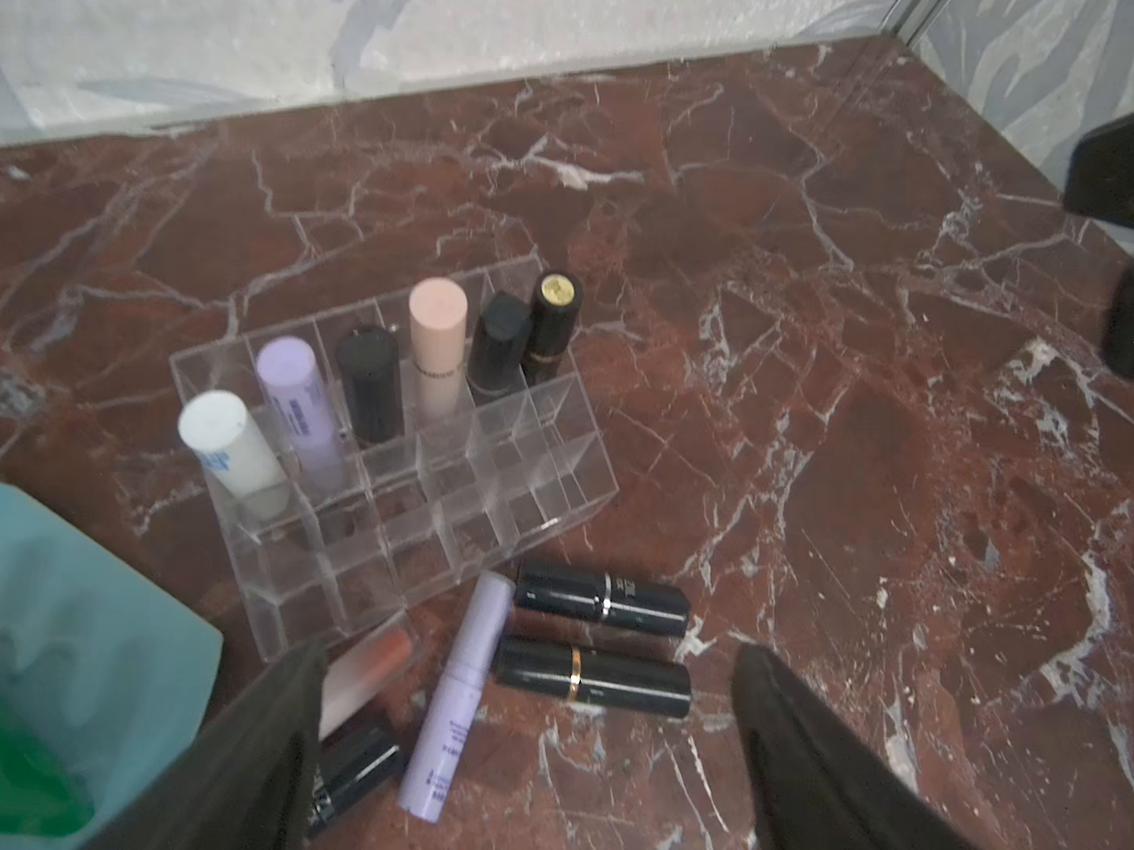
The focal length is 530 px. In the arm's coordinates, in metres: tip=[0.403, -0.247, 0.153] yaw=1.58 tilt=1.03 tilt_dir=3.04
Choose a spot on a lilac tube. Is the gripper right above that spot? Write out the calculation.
Lilac tube: at (451, 710)
Spot straight below the gripper: (468, 701)
Offset right in the image ≈ -0.006 m
Offset up in the image ≈ -0.003 m
Image right, in the arm's axes = (cos(yaw), sin(yaw)) = (cos(1.58), sin(1.58)) = (-0.009, 1.000)
Image up, in the arm's axes = (-sin(yaw), cos(yaw)) = (-1.000, -0.009)
Move = offset right * image right + offset up * image up = -0.006 * (-0.009, 1.000) + (-0.003) * (-1.000, -0.009) = (0.003, -0.006) m
Goal = tip + move = (0.403, -0.247) + (0.003, -0.006) = (0.406, -0.253) m
Distance to move = sqrt(0.003^2 + (-0.006)^2) = 0.007 m
Lined up (within 0.02 m)? 0.007 < 0.02, so yes
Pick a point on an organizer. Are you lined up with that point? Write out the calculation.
Organizer: at (477, 513)
Spot straight below the gripper: (468, 701)
Offset right in the image ≈ 0.002 m
Offset up in the image ≈ 0.071 m
Image right, in the arm's axes = (cos(yaw), sin(yaw)) = (cos(1.58), sin(1.58)) = (-0.009, 1.000)
Image up, in the arm's axes = (-sin(yaw), cos(yaw)) = (-1.000, -0.009)
Move = offset right * image right + offset up * image up = 0.002 * (-0.009, 1.000) + 0.071 * (-1.000, -0.009) = (-0.071, 0.001) m
Goal = tip + move = (0.403, -0.247) + (-0.071, 0.001) = (0.332, -0.246) m
Distance to move = sqrt((-0.071)^2 + 0.001^2) = 0.071 m
Lined up (within 0.02 m)? 0.071 >= 0.02, so no
